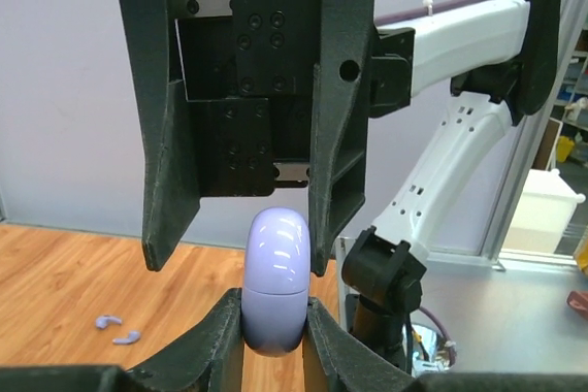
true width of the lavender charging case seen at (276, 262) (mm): 19
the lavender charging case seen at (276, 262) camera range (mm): 115
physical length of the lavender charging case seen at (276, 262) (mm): 45
